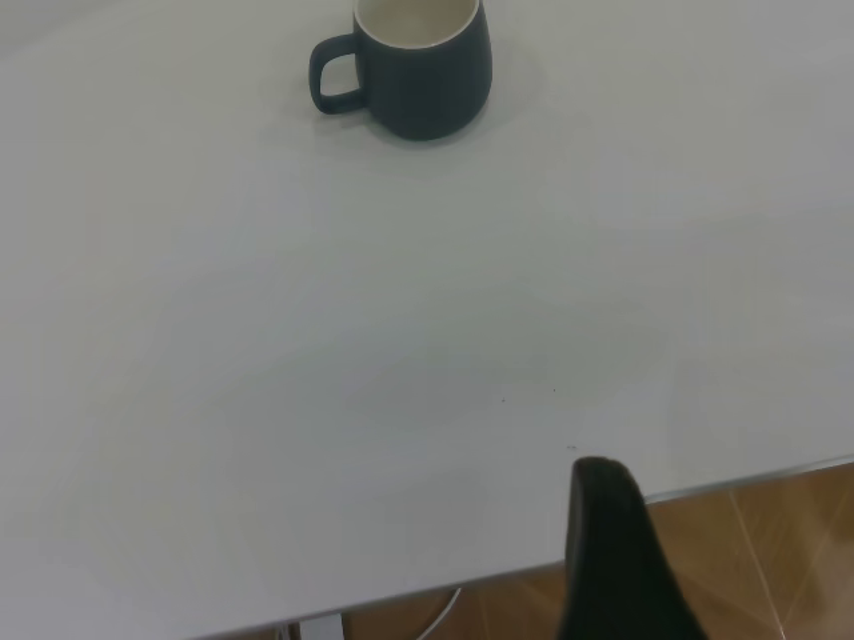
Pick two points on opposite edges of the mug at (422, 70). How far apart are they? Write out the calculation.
Real span ≈ 12.2 cm
Endpoints: (310, 70), (491, 70)
Span in pixels = 491 - 310 = 181 px
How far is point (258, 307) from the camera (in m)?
0.522
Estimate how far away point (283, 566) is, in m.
0.452
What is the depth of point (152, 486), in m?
0.477
